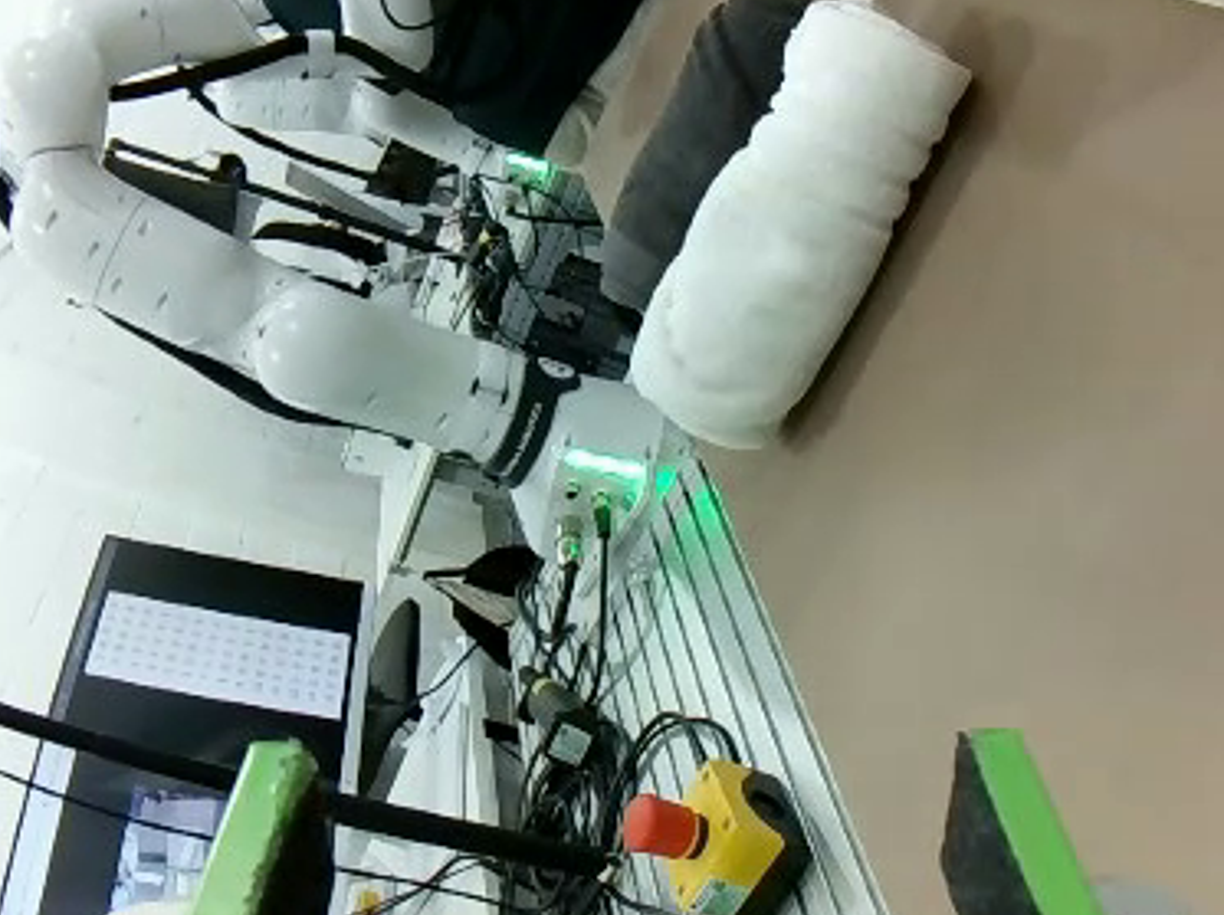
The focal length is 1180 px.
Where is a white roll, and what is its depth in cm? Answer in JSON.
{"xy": [762, 290], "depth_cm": 51.9}
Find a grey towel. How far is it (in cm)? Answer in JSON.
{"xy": [739, 47], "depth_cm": 65.4}
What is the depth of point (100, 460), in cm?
404.2
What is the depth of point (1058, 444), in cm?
39.0
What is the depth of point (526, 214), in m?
2.232
